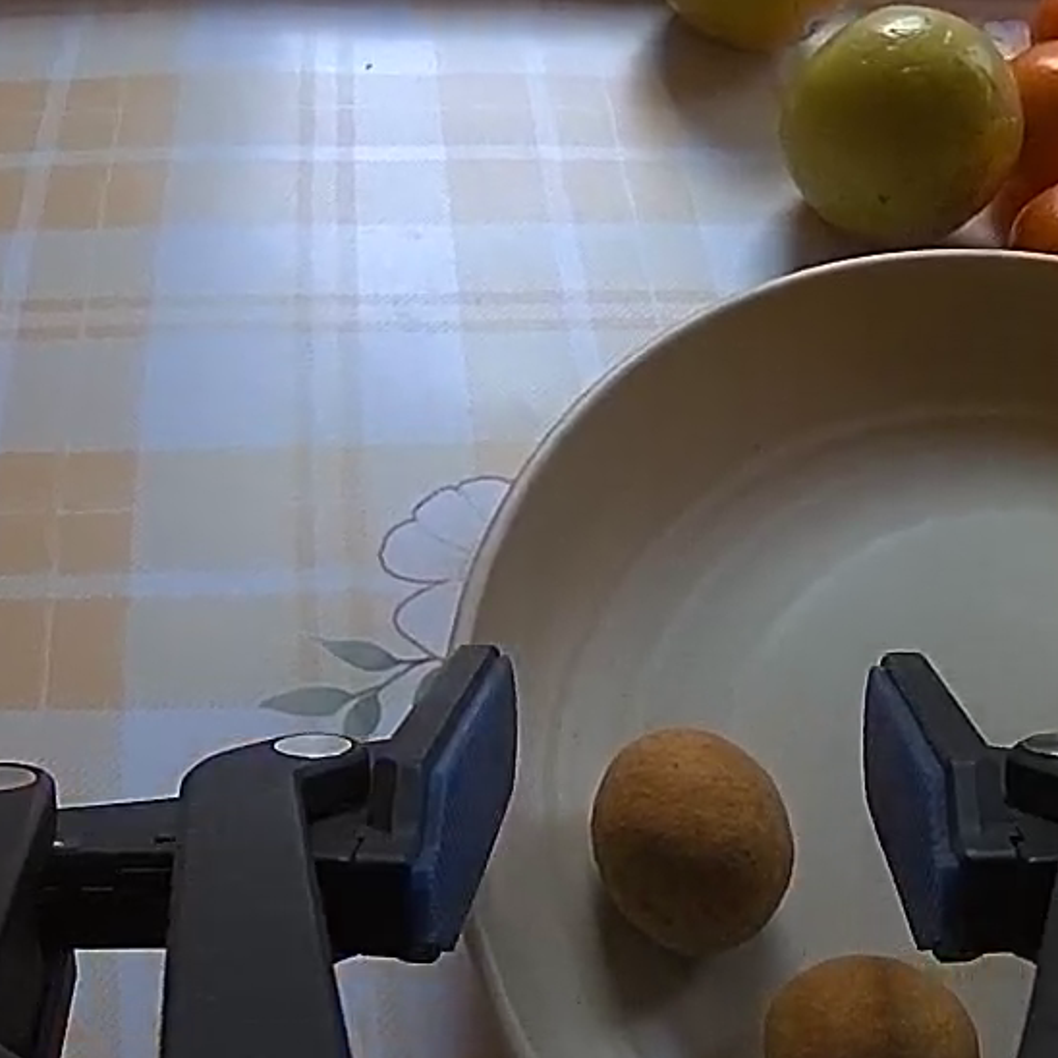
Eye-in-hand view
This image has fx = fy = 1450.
Operator: From what you can see, is the small round brown fruit at (692, 842) too wide to fit between fingers opened to 5 centimetres?
Robot: No.
Operator: Is it left or right that the small round brown fruit at (692, 842) needs to move in order to be horizontally centred in the image?
Robot: Left.
